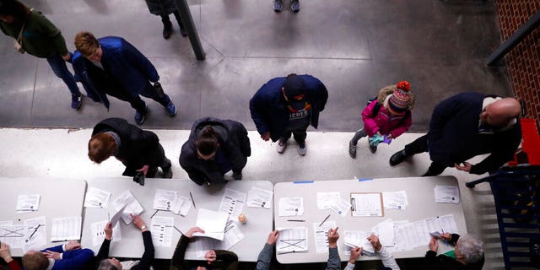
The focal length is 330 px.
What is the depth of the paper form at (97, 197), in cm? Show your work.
Opposite edges: (84, 197), (110, 197)
Real size ≈ 21.9 cm
Apparent size = 110 − 84 = 26 px
Distance = focal length × real size ÷ apparent size = 330 × 21.9 ÷ 26 = 278.0 cm
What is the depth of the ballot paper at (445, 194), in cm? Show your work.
Opposite edges: (434, 194), (459, 194)
Real size ≈ 20.7 cm
Apparent size = 459 − 434 = 25 px
Distance = focal length × real size ÷ apparent size = 330 × 20.7 ÷ 25 = 273.2 cm
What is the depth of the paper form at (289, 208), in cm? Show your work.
Opposite edges: (277, 206), (303, 206)
Real size ≈ 21.8 cm
Apparent size = 303 − 277 = 26 px
Distance = focal length × real size ÷ apparent size = 330 × 21.8 ÷ 26 = 276.7 cm
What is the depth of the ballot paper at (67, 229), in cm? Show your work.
Opposite edges: (51, 229), (81, 229)
Real size ≈ 25.2 cm
Apparent size = 81 − 51 = 30 px
Distance = focal length × real size ÷ apparent size = 330 × 25.2 ÷ 30 = 277.2 cm
